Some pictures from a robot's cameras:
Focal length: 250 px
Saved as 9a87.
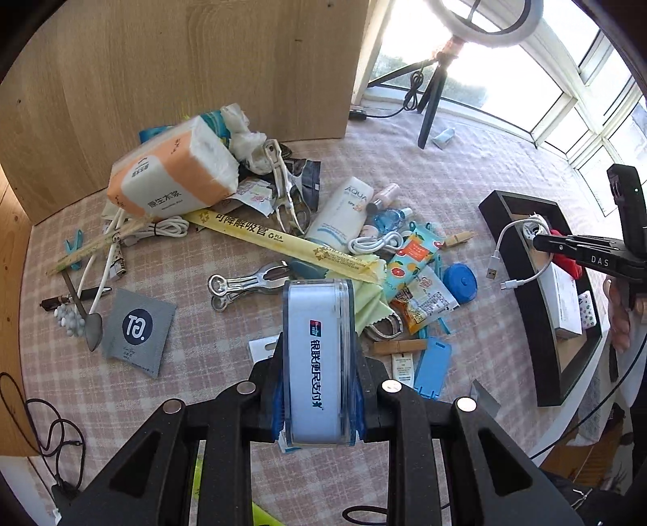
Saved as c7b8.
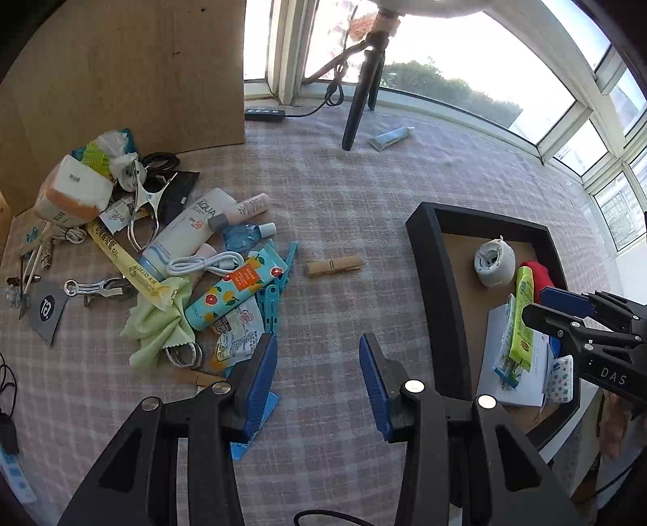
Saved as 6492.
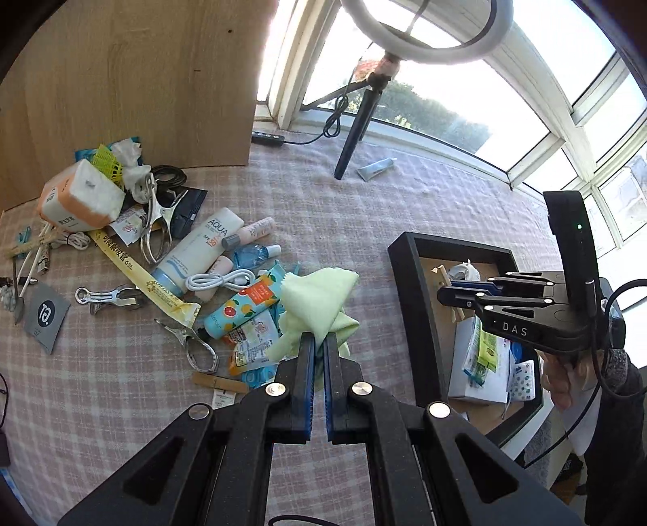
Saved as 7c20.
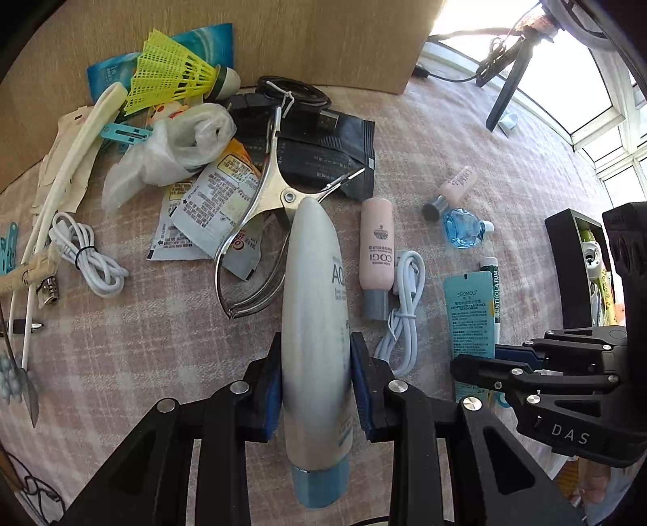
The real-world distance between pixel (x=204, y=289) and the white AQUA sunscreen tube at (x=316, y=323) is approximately 75 mm.
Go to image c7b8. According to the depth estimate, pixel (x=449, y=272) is 229 mm from the camera.
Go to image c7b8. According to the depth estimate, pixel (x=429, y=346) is 249 mm from the camera.
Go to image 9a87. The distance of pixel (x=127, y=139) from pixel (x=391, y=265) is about 357 mm.
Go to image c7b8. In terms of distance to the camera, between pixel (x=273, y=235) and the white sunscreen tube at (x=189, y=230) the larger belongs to pixel (x=273, y=235).
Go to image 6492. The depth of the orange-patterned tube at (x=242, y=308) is 240 mm.
